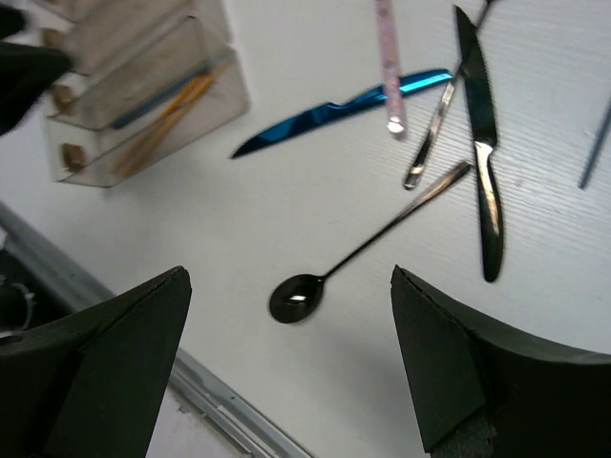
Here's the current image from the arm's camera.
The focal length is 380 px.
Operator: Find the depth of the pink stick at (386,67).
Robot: 30.5 centimetres.
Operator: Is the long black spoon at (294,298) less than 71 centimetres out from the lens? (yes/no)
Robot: Yes.
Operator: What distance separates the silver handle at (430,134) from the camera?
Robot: 30.1 centimetres.
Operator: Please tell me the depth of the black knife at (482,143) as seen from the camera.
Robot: 28.3 centimetres.
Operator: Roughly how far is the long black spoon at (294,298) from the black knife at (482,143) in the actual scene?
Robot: 19.6 centimetres.
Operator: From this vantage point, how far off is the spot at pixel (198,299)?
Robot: 40.0 centimetres.
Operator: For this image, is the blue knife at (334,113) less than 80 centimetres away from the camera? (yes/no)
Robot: Yes.
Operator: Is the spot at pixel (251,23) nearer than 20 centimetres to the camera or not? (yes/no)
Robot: No.
